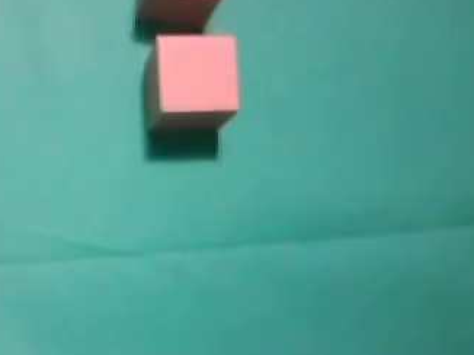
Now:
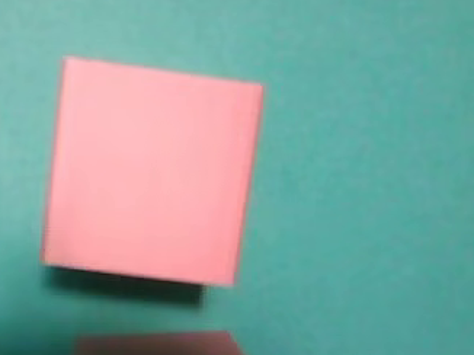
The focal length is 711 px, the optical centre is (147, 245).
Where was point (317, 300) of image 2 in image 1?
[231, 23]
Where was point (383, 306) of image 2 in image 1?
[262, 26]
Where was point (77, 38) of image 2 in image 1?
out of view
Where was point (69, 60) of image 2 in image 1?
out of view
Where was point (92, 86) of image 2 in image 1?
out of view
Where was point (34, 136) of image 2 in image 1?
out of view
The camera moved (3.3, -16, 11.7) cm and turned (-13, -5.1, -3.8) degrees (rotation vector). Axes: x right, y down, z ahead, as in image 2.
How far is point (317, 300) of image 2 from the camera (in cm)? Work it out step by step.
Same point in image 1: (231, 23)
Lens distortion: small
Corrected for the turn = (231, 23) rotated by (13, 5.1, 3.8) degrees = (331, -167)
Disparity in y = -167 - 300 = -467 px
Pixels from centre = -167 - 245 = -412 px
Depth = (focal length * move down - pixels from centre * move ahead) / disparity = (711 * (-16) - (-412) * 11.7) / (-467) = (-11376 - (-4820.4)) / (-467) = -6555.6 / (-467) = 14.0 cm
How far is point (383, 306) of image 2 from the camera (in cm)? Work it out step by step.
Same point in image 1: (262, 26)
Lens distortion: small
Corrected for the turn = (262, 26) rotated by (13, 5.1, 3.8) degrees = (366, -163)
Disparity in y = -163 - 306 = -469 px
Pixels from centre = -163 - 245 = -408 px
Depth = (focal length * move down - pixels from centre * move ahead) / disparity = (711 * (-16) - (-408) * 11.7) / (-469) = (-11376 - (-4773.6)) / (-469) = -6602.4 / (-469) = 14.1 cm
